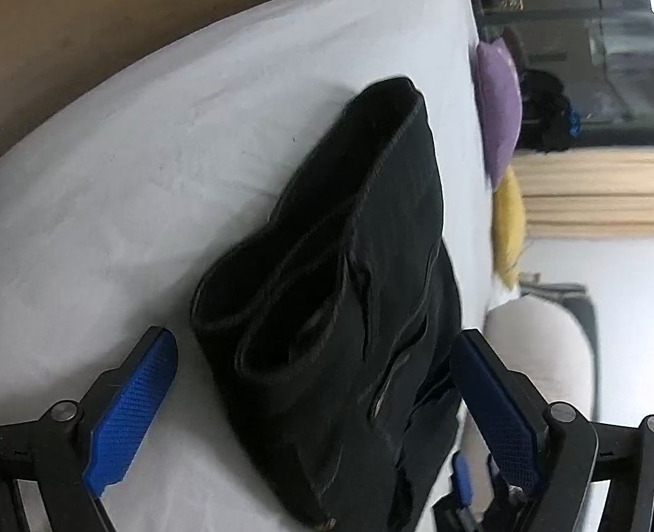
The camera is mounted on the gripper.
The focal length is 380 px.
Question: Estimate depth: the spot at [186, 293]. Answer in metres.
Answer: About 0.15 m from the camera.

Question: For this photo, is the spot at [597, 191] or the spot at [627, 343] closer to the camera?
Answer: The spot at [627, 343] is nearer the lens.

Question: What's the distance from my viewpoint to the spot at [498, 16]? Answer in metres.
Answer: Around 2.75 m.

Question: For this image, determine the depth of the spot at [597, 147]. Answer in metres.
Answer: Roughly 2.89 m from the viewpoint.

